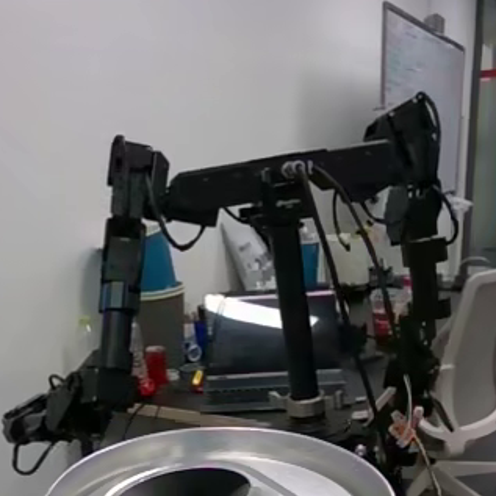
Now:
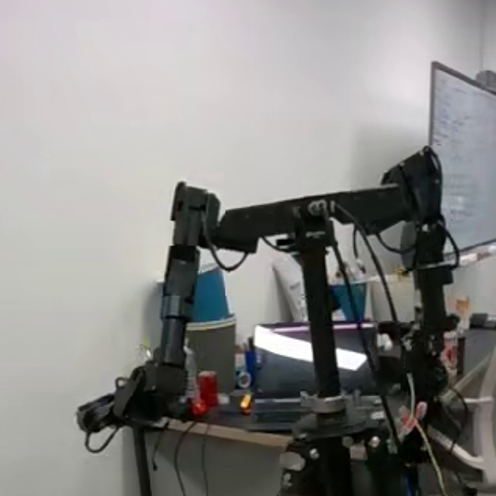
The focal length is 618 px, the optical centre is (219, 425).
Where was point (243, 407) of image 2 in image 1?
[195, 384]
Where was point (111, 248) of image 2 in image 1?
[42, 210]
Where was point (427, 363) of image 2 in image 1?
[419, 356]
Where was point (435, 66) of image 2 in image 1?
[387, 7]
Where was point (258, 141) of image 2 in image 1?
[202, 88]
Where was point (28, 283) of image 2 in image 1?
out of view
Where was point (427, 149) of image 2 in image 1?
[421, 96]
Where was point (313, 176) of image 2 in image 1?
[261, 127]
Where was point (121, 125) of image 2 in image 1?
[46, 68]
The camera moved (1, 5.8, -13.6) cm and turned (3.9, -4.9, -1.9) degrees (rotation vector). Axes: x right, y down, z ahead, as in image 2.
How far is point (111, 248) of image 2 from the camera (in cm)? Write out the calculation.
Same point in image 1: (42, 210)
Lens distortion: small
Without the rotation = (42, 210) rotated by (-3.9, 4.9, 1.9) degrees = (107, 255)
Parallax in y = 255 - 248 = 7 px, too small to triangulate
Depth ≈ 176.2 cm
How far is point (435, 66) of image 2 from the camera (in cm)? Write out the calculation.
Same point in image 1: (387, 7)
Lens distortion: too large to triangulate
Depth ≈ 283.6 cm
